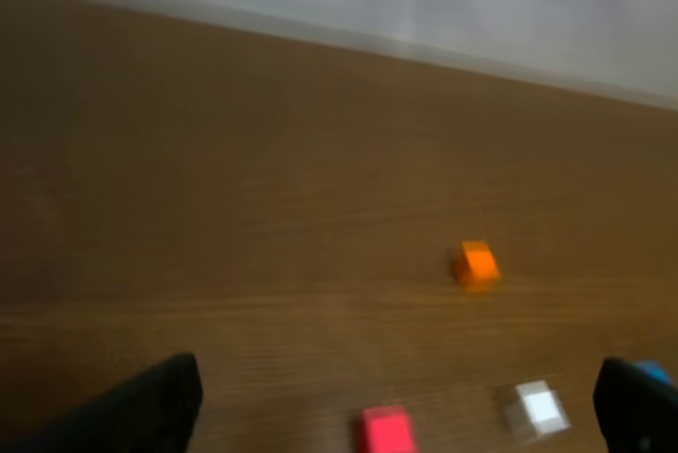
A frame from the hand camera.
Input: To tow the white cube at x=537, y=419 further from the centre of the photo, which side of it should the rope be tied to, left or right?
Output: right
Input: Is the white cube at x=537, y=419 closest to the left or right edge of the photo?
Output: right
